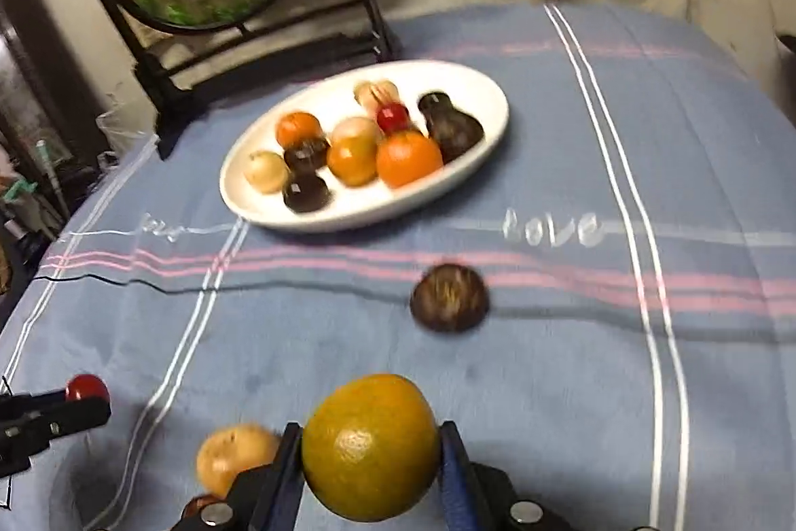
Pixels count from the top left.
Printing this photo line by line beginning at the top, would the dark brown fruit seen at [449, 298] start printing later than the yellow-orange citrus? No.
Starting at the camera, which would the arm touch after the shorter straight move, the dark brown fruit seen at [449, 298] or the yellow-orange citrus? The yellow-orange citrus.
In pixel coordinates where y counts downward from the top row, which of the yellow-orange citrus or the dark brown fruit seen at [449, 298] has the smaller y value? The dark brown fruit.
